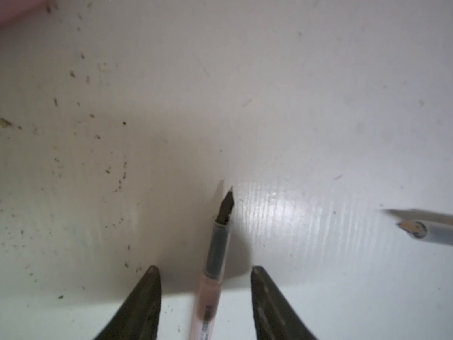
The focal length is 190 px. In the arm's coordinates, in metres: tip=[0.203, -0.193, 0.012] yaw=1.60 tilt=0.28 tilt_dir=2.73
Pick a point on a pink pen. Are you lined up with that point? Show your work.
Pink pen: at (213, 271)
Where the gripper would land: (204, 271)
Offset right in the image ≈ 0.005 m
Offset up in the image ≈ 0.000 m
Image right, in the arm's axes = (cos(yaw), sin(yaw)) = (cos(1.60), sin(1.60)) = (-0.029, 1.000)
Image up, in the arm's axes = (-sin(yaw), cos(yaw)) = (-1.000, -0.029)
Move = offset right × image right + offset up × image up = 0.005 × (-0.029, 1.000) + 0.000 × (-1.000, -0.029) = (0.000, 0.005) m
Target = tip + move = (0.203, -0.193) + (0.000, 0.005) = (0.203, -0.188) m
Distance to move = √(0.000² + 0.005²) = 0.005 m
Lined up (within 0.02 m)? 0.005 < 0.02, so yes
